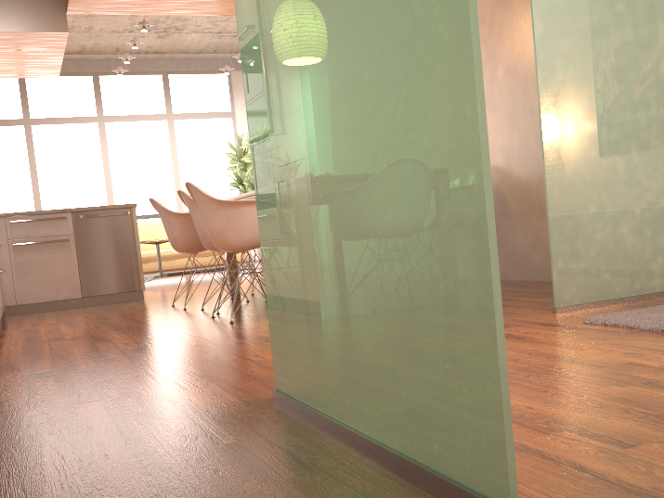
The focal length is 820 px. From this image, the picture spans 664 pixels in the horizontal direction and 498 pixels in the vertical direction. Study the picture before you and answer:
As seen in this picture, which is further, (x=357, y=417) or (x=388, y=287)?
(x=357, y=417)

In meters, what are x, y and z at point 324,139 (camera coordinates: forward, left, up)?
(1.88, 0.02, 0.25)

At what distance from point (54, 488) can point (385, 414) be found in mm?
732

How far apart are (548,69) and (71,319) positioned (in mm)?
4116

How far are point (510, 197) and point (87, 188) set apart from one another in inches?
324

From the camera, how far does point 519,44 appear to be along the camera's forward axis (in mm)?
5582

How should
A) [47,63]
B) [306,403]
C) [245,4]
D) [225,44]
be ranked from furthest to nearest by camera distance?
[225,44]
[47,63]
[245,4]
[306,403]

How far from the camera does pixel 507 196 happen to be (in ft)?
19.3

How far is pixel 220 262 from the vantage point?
36.9 feet

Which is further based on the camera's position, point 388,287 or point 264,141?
point 264,141

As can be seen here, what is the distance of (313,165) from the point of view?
1969mm

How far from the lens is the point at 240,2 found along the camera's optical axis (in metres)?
2.40

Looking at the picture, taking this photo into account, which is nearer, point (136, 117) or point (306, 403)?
point (306, 403)

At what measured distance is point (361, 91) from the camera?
5.43 feet

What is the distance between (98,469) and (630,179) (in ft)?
9.80

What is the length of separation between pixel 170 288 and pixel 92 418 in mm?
6837

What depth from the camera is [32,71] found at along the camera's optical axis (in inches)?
384

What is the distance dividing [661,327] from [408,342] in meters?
1.77

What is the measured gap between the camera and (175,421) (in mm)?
2309

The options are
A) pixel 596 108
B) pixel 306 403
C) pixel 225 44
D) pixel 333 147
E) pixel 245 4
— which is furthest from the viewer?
pixel 225 44

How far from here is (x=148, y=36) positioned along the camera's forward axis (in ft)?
38.5

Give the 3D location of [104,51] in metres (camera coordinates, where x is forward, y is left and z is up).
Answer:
(12.38, 3.33, 2.89)

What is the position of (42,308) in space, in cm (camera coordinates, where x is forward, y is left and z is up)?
(737, 256, -53)
